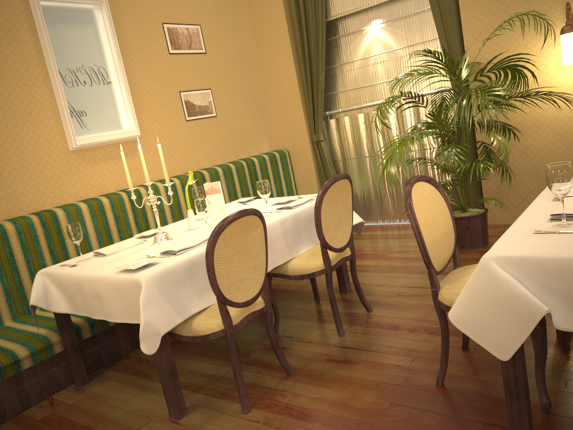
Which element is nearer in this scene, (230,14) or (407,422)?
(407,422)

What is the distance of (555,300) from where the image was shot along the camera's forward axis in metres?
1.54

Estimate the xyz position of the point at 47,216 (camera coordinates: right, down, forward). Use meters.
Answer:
(-1.75, 0.01, 3.65)

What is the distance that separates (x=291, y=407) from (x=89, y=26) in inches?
141

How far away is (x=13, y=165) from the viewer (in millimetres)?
3633

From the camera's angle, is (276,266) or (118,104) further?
(118,104)

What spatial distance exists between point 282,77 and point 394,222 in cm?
210

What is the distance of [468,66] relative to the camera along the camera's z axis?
429 centimetres

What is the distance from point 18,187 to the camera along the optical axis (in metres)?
3.66

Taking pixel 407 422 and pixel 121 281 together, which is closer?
pixel 407 422

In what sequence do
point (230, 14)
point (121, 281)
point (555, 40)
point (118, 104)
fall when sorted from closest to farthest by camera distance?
point (121, 281) → point (555, 40) → point (118, 104) → point (230, 14)

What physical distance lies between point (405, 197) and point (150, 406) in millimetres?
1710

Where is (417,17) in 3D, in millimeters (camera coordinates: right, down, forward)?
(1284, -1944, 4878)

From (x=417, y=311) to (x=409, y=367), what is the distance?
2.24 feet

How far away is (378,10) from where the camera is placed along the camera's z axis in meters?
5.09

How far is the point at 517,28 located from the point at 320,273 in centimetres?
286

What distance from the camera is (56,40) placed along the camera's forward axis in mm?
4006

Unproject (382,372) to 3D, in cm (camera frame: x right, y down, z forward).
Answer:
(48, 79, 251)

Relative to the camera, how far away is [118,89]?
172 inches

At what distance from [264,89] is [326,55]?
0.84m

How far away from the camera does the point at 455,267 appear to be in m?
2.43

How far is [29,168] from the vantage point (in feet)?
12.2

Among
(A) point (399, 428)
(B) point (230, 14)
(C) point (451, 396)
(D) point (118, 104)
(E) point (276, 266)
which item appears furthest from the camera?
(B) point (230, 14)
